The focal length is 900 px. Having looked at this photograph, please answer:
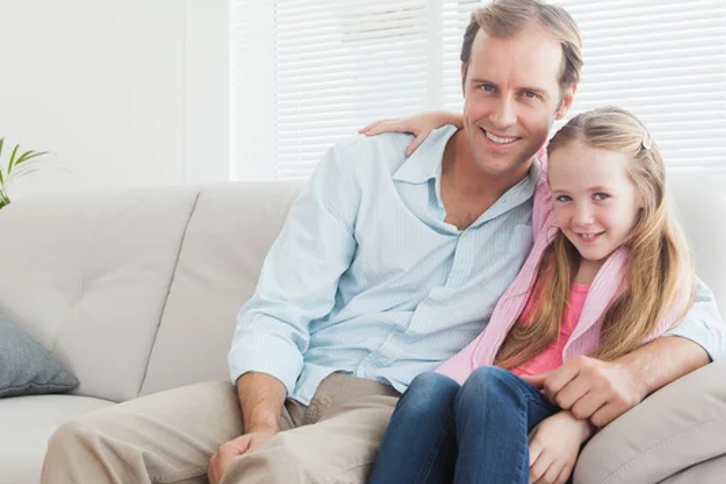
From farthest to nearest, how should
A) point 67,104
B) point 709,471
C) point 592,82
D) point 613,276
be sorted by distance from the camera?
point 67,104, point 592,82, point 613,276, point 709,471

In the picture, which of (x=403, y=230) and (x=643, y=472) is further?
(x=403, y=230)

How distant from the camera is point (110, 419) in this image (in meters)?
1.30

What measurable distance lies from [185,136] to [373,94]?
2.40ft

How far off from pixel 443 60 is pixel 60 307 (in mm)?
1577

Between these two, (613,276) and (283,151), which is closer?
(613,276)

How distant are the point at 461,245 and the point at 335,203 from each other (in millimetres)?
257

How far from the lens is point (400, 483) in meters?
1.20

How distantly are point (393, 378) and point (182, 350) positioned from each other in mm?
644

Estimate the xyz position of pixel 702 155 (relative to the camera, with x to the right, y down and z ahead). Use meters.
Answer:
(1.05, -0.27, 2.75)

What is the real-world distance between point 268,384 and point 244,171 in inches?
79.8

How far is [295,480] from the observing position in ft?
3.68

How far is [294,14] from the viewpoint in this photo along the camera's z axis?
11.1ft

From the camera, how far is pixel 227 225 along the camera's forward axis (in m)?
2.11

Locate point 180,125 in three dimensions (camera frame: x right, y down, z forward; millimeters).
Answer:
(-693, -440, 3392)

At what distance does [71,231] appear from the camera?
7.57ft

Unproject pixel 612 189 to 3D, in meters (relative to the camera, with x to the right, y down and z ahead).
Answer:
(0.42, -0.09, 1.51)

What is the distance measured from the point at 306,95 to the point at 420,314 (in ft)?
6.29

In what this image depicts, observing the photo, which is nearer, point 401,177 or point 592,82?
point 401,177

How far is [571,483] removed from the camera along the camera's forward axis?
1326 mm

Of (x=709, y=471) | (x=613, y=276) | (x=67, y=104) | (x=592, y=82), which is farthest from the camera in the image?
(x=67, y=104)

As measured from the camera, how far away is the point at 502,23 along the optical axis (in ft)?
5.33

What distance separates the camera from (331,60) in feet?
11.0
